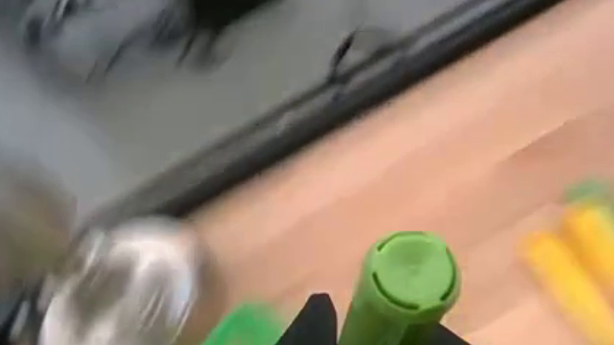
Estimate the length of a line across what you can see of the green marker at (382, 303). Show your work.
Physical span ~ 1.1 cm
Edges: (358, 283), (422, 336)
Span in pixels = sqrt((422 - 358)**2 + (336 - 283)**2) = 83 px
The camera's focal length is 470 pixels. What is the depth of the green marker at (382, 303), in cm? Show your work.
Distance = focal length * physical span / span in pixels = 470 * 1.1 / 83 = 6.2 cm
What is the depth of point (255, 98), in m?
1.92
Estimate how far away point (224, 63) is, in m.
2.12
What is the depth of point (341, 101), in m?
0.41
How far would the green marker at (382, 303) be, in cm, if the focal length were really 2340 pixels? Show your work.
Distance = focal length * physical span / span in pixels = 2340 * 1.1 / 83 = 31.0 cm
